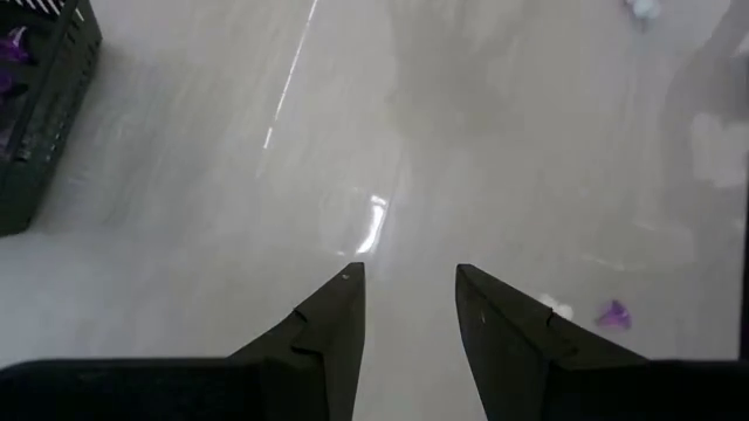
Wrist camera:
How far am I from the purple trinket, measured at the fingertips? In cm, please. No need to be exact. Number only. 25
